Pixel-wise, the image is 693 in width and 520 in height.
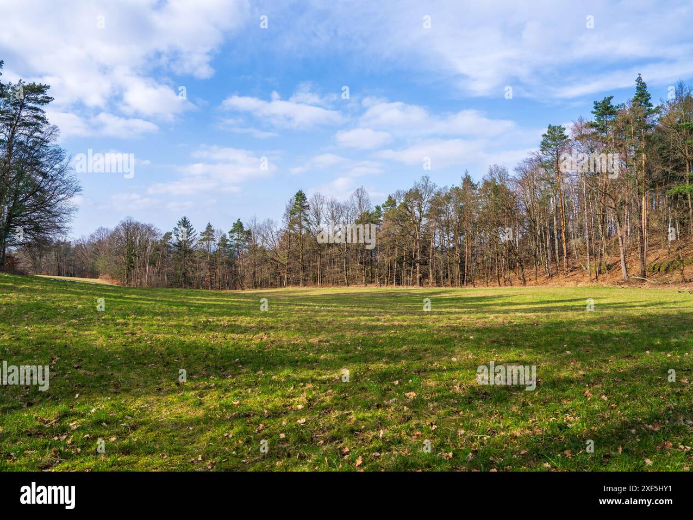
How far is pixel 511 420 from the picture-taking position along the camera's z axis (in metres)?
6.17

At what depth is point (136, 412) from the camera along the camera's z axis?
6.94 m

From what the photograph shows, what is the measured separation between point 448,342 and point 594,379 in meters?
4.32

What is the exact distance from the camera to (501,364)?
9.12 meters

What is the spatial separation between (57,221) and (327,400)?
131 feet

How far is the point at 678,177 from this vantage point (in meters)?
35.6

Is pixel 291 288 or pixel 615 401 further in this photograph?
pixel 291 288

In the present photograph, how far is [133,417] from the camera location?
674 centimetres

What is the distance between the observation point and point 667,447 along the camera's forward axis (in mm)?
5035

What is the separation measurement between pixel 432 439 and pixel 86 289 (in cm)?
2386

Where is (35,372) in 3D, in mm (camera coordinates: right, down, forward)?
(-8026, 2909, 8483)

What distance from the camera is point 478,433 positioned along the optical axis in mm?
5802

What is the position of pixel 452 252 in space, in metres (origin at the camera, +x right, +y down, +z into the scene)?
(19.27, -1.31, 59.96)

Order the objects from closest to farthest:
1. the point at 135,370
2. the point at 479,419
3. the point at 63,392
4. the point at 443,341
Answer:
the point at 479,419, the point at 63,392, the point at 135,370, the point at 443,341

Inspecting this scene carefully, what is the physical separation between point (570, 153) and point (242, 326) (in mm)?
47615

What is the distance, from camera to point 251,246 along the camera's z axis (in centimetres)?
7442

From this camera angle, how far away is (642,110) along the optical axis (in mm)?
32815

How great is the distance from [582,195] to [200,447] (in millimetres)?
56281

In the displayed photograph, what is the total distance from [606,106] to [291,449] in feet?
157

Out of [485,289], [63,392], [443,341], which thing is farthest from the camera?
[485,289]

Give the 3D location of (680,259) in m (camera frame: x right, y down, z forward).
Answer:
(33.76, -0.02, 33.38)

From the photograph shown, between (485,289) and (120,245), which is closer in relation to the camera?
(485,289)

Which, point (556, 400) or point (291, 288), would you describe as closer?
point (556, 400)
